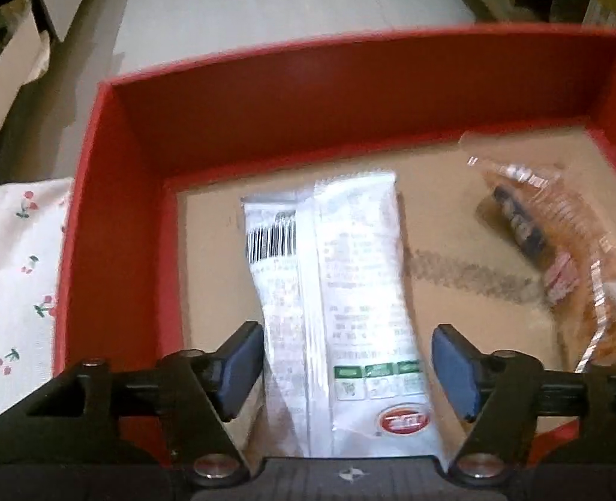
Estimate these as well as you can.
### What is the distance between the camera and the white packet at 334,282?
around 16.7 cm

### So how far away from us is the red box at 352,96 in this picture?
around 20.9 cm

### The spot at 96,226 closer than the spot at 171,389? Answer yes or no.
no

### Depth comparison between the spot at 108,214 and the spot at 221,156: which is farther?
the spot at 221,156

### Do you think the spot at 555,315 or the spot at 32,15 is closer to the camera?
the spot at 555,315

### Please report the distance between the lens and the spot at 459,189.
around 21.7 cm

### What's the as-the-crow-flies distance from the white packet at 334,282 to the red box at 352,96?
around 9.7 cm

